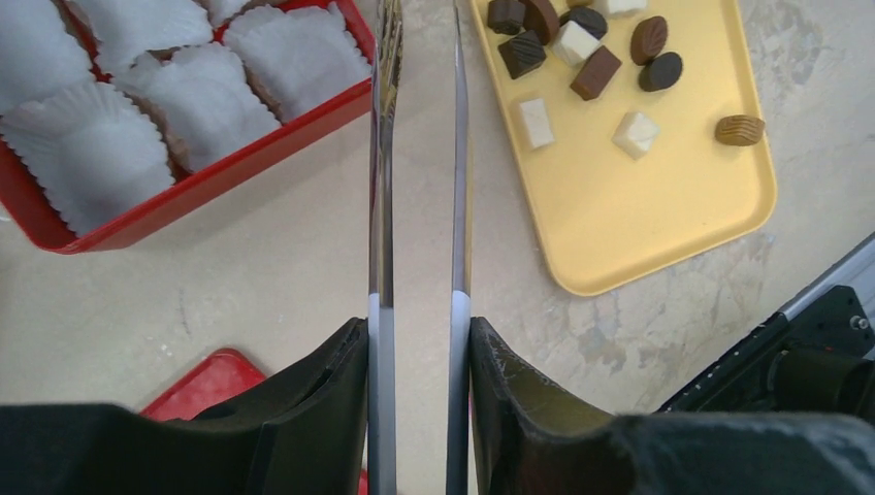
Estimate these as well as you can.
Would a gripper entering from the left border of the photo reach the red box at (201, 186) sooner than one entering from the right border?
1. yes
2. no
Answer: 1
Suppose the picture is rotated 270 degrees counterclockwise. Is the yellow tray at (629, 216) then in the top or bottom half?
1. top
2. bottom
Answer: 2
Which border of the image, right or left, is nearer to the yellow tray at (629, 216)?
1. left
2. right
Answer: 2
